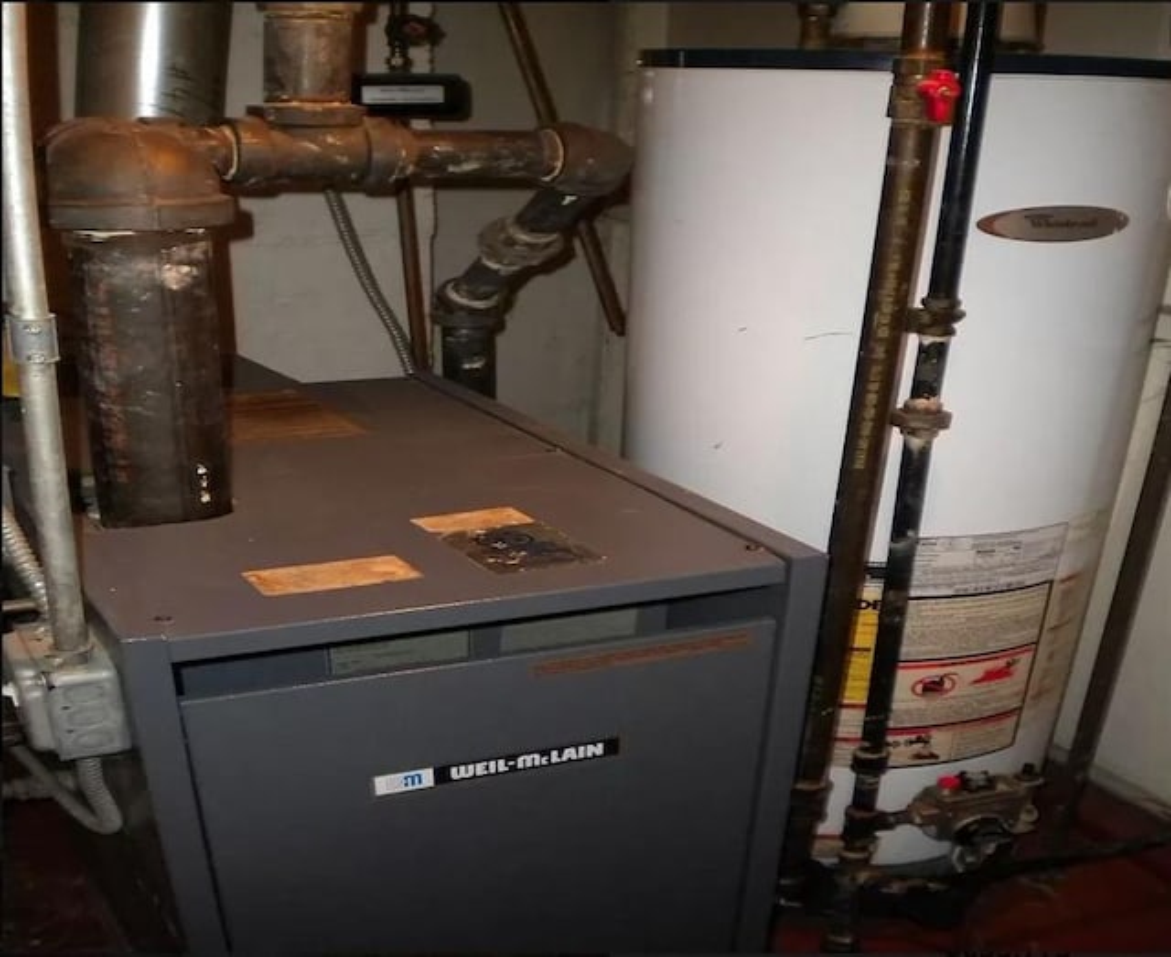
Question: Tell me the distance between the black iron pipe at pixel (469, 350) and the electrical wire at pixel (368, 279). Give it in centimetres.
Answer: approximately 14.2 centimetres

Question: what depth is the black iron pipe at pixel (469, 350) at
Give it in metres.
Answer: approximately 1.840 metres

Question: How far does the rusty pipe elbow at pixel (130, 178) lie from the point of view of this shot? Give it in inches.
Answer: approximately 46.7 inches

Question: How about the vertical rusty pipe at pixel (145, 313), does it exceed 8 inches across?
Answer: nope

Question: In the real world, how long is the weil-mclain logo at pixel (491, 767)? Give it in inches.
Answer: approximately 7.0 inches

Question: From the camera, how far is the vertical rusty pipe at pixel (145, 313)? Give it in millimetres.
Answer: approximately 1213 millimetres

